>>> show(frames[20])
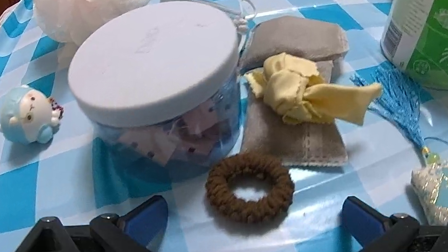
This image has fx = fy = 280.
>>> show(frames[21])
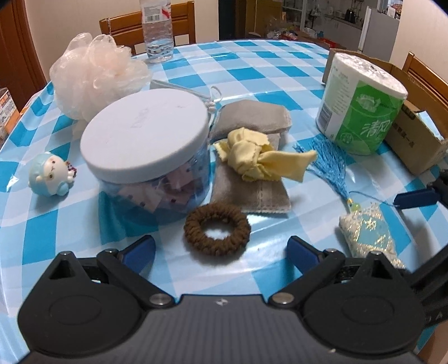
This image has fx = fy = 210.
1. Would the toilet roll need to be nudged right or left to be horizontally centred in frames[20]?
left
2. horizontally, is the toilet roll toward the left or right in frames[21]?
right
